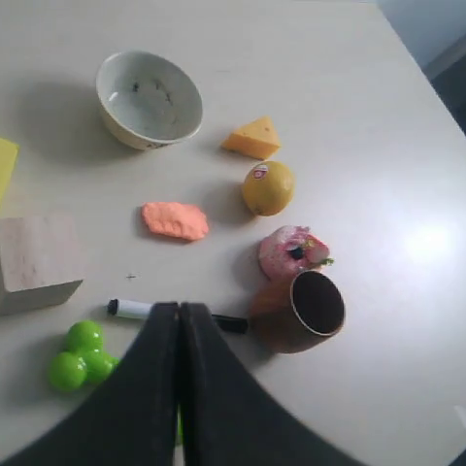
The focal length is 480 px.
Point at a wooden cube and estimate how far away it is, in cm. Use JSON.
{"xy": [37, 267], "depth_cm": 37.2}
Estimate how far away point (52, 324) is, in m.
0.417
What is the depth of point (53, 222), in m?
0.394
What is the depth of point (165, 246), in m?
0.502
